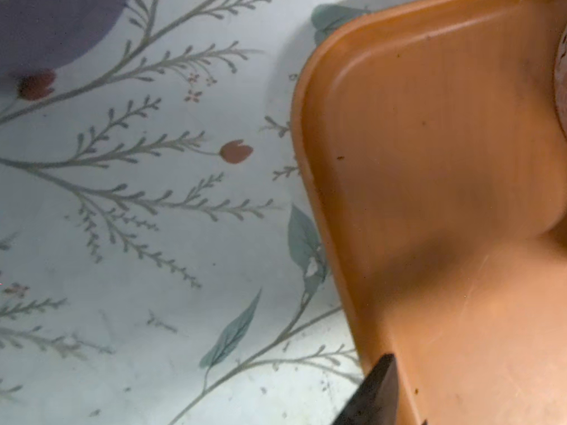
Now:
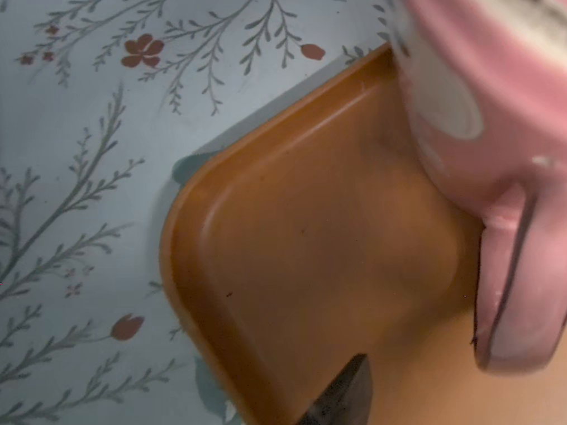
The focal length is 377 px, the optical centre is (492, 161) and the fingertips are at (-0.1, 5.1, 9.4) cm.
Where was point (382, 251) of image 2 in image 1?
[493, 173]
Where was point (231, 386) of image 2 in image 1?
[332, 249]
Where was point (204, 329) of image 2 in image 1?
[317, 183]
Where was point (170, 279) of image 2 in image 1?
[298, 123]
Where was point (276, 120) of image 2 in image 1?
[431, 2]
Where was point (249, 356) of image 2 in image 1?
[346, 224]
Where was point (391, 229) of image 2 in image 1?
[508, 155]
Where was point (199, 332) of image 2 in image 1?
[314, 185]
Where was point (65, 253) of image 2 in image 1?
[193, 57]
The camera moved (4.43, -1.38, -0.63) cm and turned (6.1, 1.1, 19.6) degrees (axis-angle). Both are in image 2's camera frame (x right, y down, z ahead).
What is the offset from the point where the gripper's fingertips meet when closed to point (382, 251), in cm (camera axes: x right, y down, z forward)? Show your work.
In image 1: (493, 173)
Lens distortion: small
Corrected for the turn = (493, 173) rotated by (-6.1, -1.1, -19.6) degrees = (497, 213)
Disparity in x = 497 - 382 = 115 px
Pixels from centre = 497 - 492 = 5 px
Depth = (focal length * move right - pixels from centre * move ahead) / disparity = (377 * 4.43 - 5 * (-0.63)) / 115 = (1670.11 - (-3.15)) / 115 = 1673.26 / 115 = 14.6 cm
Right of the camera ~ -4.2 cm
Down from the camera ~ 3.3 cm
From the fingertips = (right, down, depth) - fingertips = (-4.2, 3.3, 14.6) - (-0.1, 5.1, 9.4) = (-4.1, -1.8, 5.2) cm
Is that point where the fingertips would close? no
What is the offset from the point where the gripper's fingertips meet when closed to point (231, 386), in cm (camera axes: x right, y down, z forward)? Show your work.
In image 1: (332, 249)
Lens distortion: small
Corrected for the turn = (332, 249) rotated by (-6.1, -1.1, -19.6) degrees = (365, 346)
Disparity in x = 365 - 231 = 134 px
Pixels from centre = 365 - 492 = -127 px
Depth = (focal length * move right - pixels from centre * move ahead) / disparity = (377 * 4.43 - (-127) * (-0.63)) / 134 = (1670.11 - 80.01) / 134 = 1590.1 / 134 = 11.9 cm
Right of the camera ~ -8.3 cm
Down from the camera ~ 6.7 cm
From the fingertips = (right, down, depth) - fingertips = (-8.3, 6.7, 11.9) - (-0.1, 5.1, 9.4) = (-8.2, 1.6, 2.5) cm
Is that point where the fingertips would close? no
